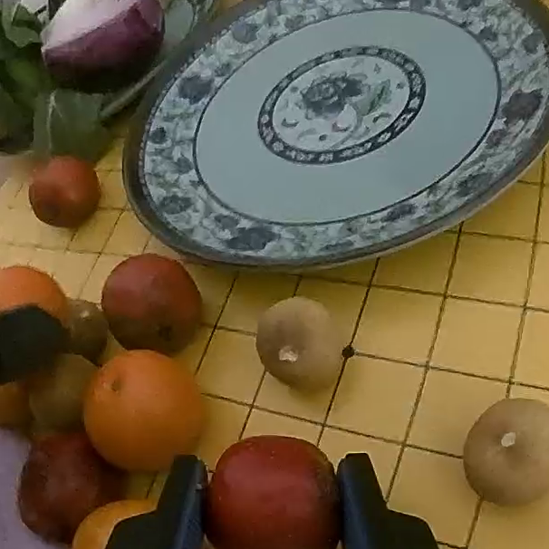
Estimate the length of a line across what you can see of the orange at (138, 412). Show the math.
True size ~ 3.4 cm
Edges: (90, 439), (194, 381)
Size in pixels = sqrt((194 - 90)**2 + (439 - 381)**2) = 119 px
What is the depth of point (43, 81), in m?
0.256
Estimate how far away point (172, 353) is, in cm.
17.8
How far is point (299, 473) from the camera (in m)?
0.108
